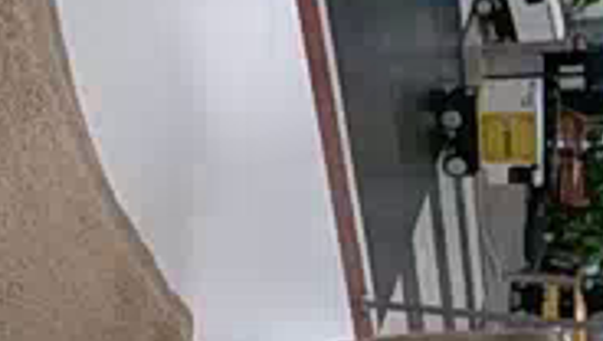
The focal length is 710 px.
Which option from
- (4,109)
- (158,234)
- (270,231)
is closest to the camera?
(4,109)

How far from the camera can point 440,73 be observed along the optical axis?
5.53 m

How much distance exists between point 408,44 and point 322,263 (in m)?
4.17

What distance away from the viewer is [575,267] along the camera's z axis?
316.73 inches

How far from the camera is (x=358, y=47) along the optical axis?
3590 millimetres

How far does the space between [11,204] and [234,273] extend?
0.686 feet

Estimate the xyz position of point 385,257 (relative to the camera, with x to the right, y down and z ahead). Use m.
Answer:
(0.433, 0.470, 4.056)

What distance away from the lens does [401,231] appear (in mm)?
4353

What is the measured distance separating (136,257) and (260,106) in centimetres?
18.4

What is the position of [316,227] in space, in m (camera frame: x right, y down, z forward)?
(0.009, 0.043, 0.547)

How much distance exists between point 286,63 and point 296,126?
0.05 meters

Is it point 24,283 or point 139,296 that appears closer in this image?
point 24,283

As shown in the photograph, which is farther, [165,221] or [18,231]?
[165,221]

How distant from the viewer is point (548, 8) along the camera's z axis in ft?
22.69

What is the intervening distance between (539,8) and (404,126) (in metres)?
3.13

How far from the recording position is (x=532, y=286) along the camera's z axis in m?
7.80

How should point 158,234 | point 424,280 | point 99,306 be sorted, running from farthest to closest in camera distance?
point 424,280 > point 158,234 > point 99,306

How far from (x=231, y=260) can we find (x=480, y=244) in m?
6.62

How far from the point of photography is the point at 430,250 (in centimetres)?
508.7

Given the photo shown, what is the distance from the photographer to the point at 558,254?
8.06m

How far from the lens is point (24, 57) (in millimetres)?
220

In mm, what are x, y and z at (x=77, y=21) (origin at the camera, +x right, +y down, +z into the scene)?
(-92, -61, 279)
